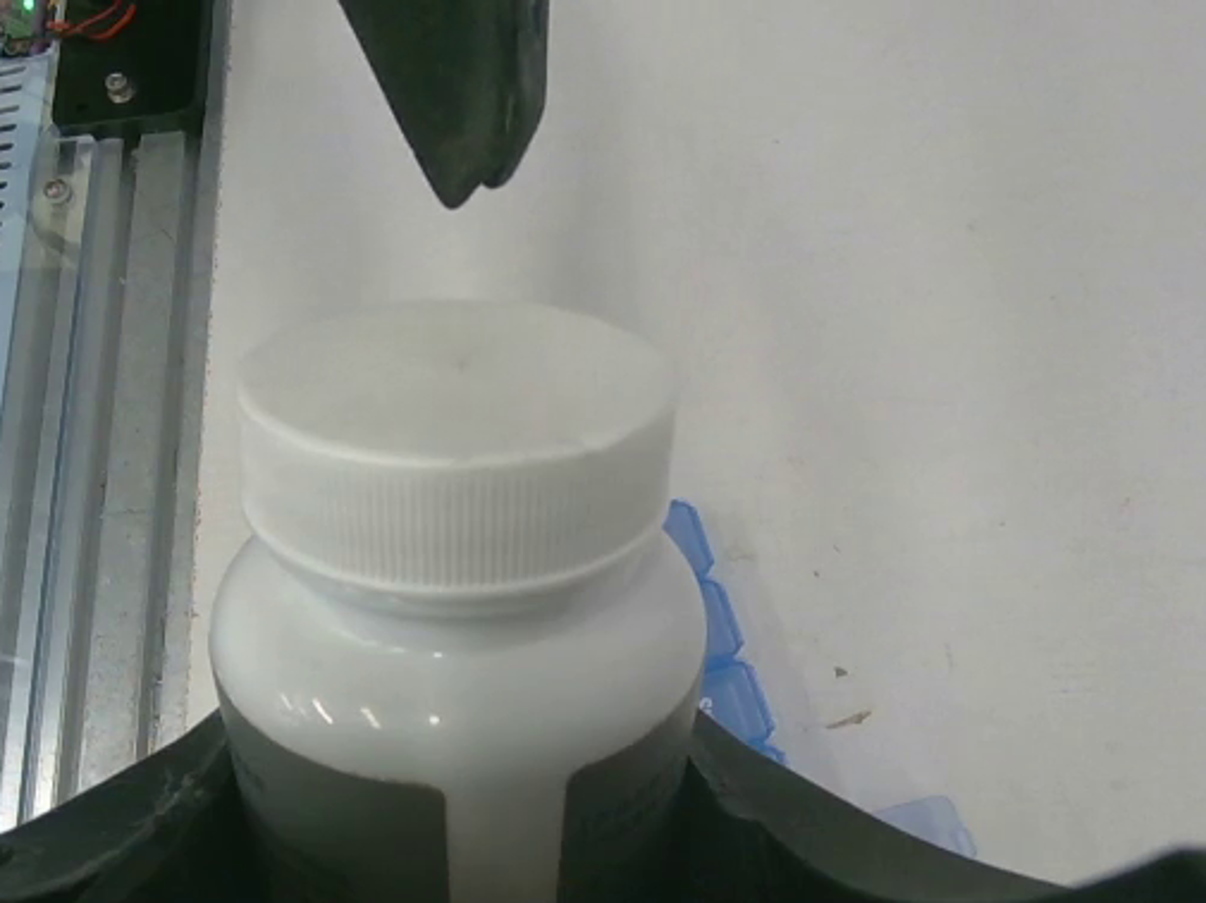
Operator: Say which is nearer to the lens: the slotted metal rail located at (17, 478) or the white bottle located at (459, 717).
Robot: The white bottle
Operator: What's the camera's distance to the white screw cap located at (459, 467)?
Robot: 7cm
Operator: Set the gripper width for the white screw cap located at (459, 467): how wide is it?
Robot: 4cm
